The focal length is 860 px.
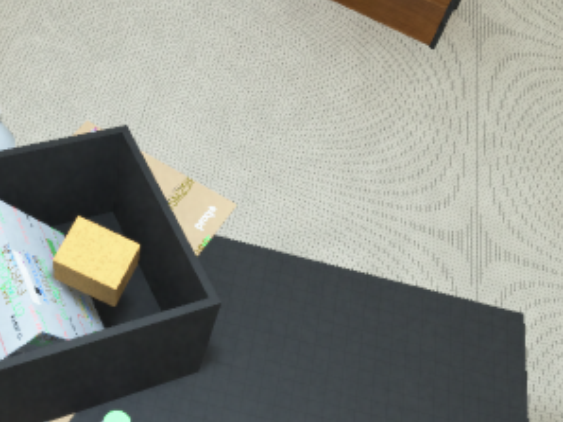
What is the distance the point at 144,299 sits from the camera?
1184 millimetres

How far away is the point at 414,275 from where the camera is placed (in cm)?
220.3

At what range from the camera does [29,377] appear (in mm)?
929

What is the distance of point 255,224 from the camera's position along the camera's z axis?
7.177 feet

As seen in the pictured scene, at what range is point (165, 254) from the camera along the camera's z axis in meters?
1.11

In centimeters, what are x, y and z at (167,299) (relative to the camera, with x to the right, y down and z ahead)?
(-15.4, 12.0, 114.5)

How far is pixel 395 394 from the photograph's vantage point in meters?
1.19

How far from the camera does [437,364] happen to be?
123.8cm

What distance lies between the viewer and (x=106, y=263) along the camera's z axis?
994mm

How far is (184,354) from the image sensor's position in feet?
3.52

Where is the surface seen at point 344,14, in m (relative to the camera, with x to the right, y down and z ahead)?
(0.198, -0.619, 2.826)
